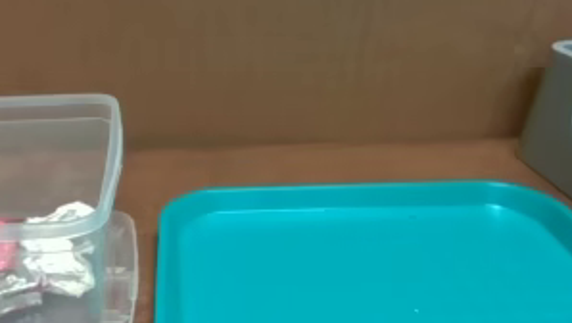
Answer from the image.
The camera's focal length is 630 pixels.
Q: How far into the scene is the surface at x=329, y=168, counting from the camera?
a. 125.1 cm
b. 58.5 cm
A: b
Q: How far into the scene is the surface at x=346, y=106, counting from the camera?
a. 92.4 cm
b. 62.9 cm
c. 42.8 cm
d. 29.1 cm
A: b
Q: How far into the scene is the surface at x=336, y=8, counting from the camera?
a. 33.2 cm
b. 58.7 cm
c. 103.6 cm
A: b
Q: How far into the scene is the surface at x=150, y=175, counting from the camera?
a. 103.3 cm
b. 55.4 cm
A: b
Q: How far into the scene is the surface at x=515, y=173, counting from the camera?
a. 84.6 cm
b. 59.8 cm
A: b
